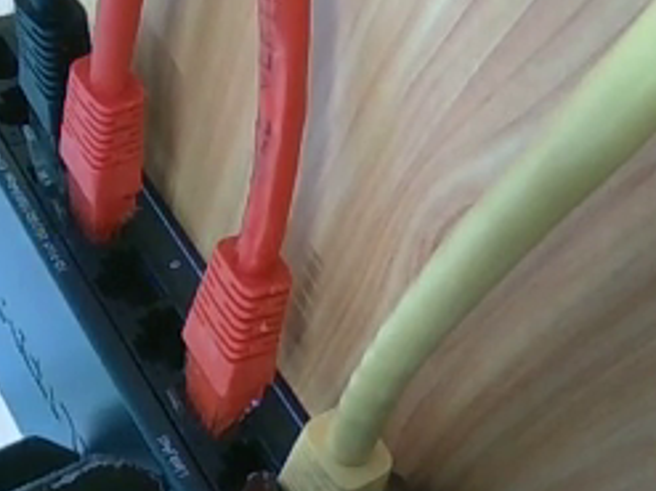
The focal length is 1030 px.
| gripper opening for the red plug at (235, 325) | 14 mm |
